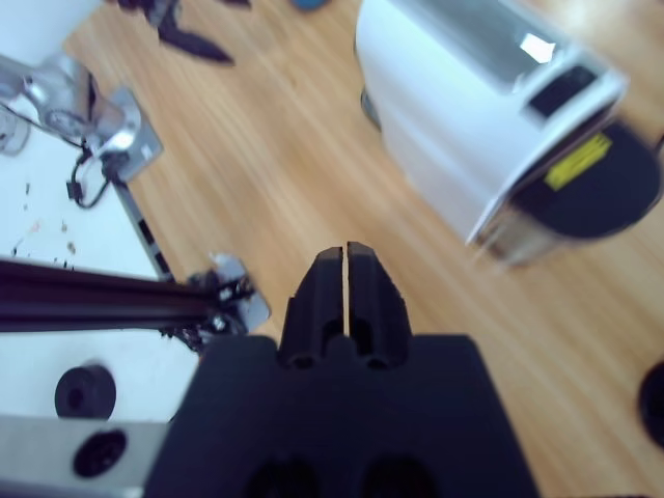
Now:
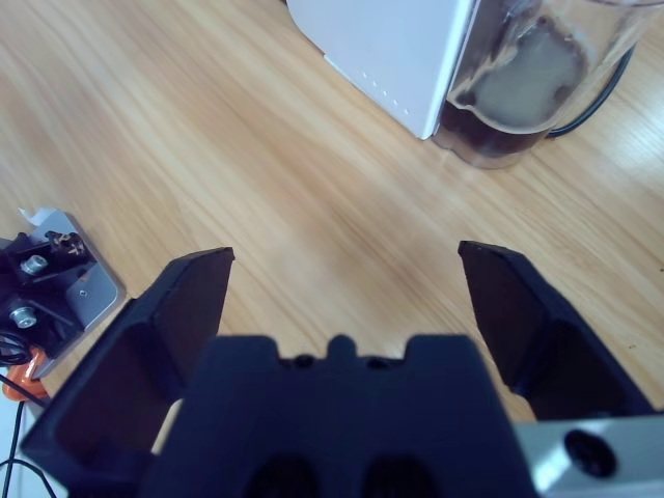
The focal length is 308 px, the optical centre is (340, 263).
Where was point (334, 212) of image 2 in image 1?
[402, 281]
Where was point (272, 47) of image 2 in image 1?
[372, 163]
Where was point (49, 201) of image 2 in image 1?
[226, 249]
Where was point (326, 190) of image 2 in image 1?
[398, 266]
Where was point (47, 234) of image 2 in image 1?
[236, 279]
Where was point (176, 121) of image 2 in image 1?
[307, 208]
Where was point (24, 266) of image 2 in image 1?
[221, 295]
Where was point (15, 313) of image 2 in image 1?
[215, 321]
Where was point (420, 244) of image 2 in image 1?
[456, 310]
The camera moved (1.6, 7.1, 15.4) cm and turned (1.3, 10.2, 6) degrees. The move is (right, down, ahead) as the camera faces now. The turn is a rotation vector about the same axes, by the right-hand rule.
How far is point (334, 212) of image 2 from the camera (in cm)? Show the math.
In image 1: (402, 281)
Lens distortion: small
Corrected for the turn = (402, 281) rotated by (-1.3, -10.2, -6) degrees = (348, 284)
Shift in y = 284 − 212 = 72 px
Pixels from centre = 284 − 263 = 21 px
Depth = (focal length × move down − pixels from centre × move ahead) / shift = (308 × 7.1 − 21 × 15.4) / 72 = (2186.8 − 323.4) / 72 = 1863.4 / 72 = 25.9 cm
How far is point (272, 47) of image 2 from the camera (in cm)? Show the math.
In image 1: (372, 163)
Lens distortion: small
Corrected for the turn = (372, 163) rotated by (-1.3, -10.2, -6) degrees = (307, 171)
Shift in y = 171 − 47 = 124 px
Pixels from centre = 171 − 263 = -92 px
Depth = (focal length × move down − pixels from centre × move ahead) / shift = (308 × 7.1 − (-92) × 15.4) / 124 = (2186.8 − (-1416.8)) / 124 = 3603.6 / 124 = 29.1 cm
